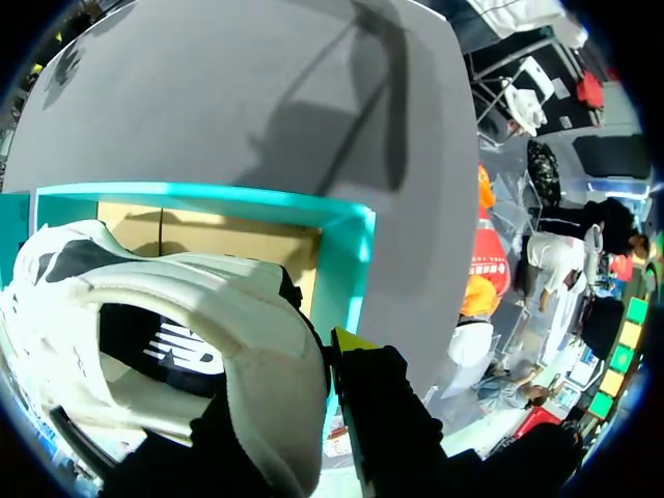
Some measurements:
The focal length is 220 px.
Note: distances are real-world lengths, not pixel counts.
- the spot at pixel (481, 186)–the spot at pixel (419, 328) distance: 121 centimeters
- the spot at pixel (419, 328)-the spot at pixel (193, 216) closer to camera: The spot at pixel (193, 216)
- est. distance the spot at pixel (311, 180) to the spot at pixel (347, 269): 15 centimeters
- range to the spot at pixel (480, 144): 118 centimeters
